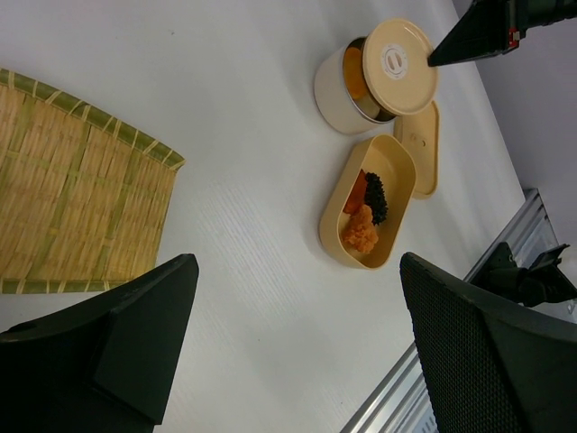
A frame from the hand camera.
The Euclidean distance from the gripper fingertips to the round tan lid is 35.5 centimetres.
